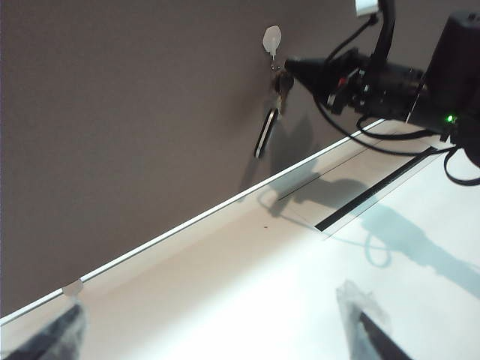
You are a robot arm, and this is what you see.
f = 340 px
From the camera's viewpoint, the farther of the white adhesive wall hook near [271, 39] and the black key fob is the black key fob.
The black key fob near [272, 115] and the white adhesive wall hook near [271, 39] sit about 0.109 m from each other.
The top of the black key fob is 0.147 m above the table.
